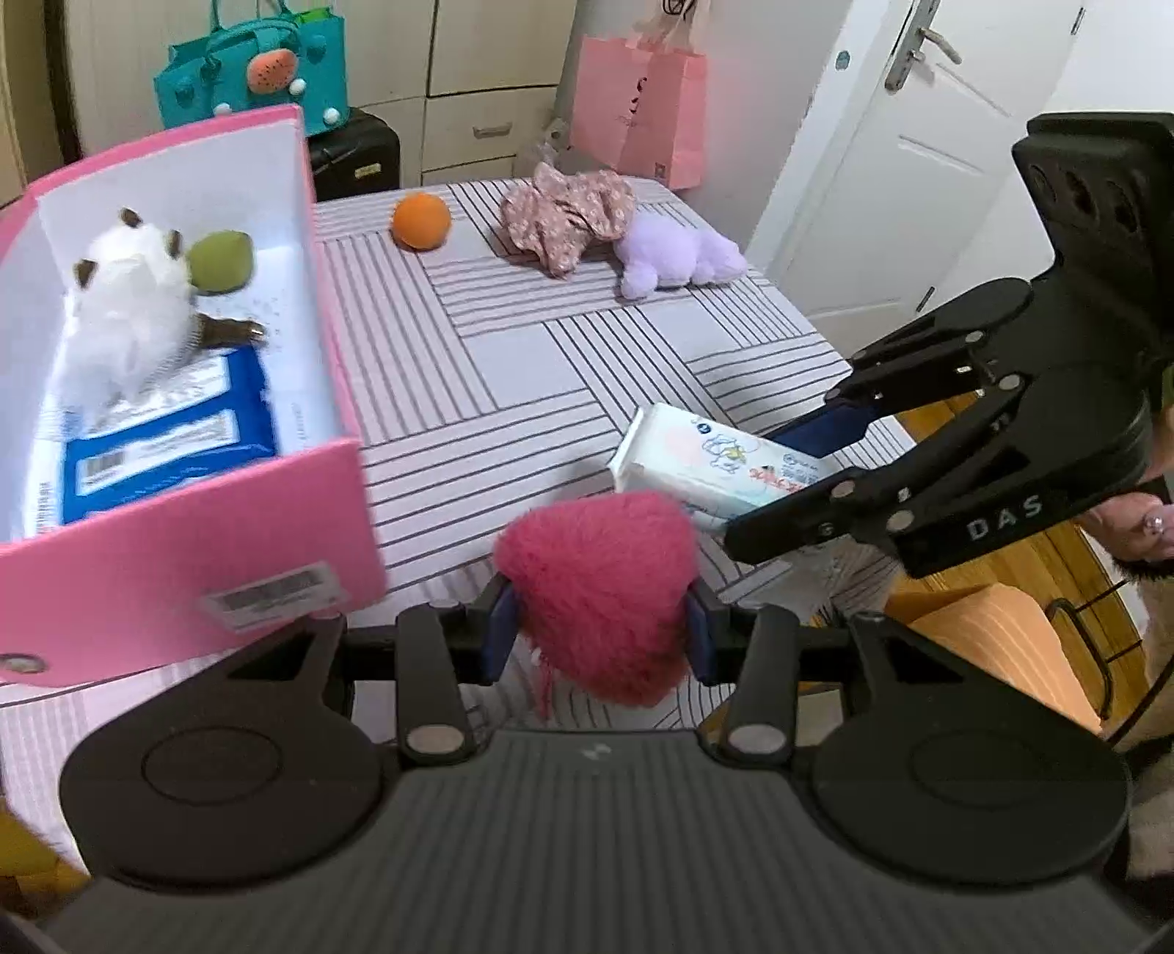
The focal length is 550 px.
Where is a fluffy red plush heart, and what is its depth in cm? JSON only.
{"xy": [599, 588], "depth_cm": 13.6}
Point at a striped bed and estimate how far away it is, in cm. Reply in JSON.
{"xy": [514, 368], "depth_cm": 31.1}
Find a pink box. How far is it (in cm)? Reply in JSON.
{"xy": [184, 566], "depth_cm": 12.6}
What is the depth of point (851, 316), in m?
1.314
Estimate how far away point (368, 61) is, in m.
0.785
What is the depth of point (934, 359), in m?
0.173
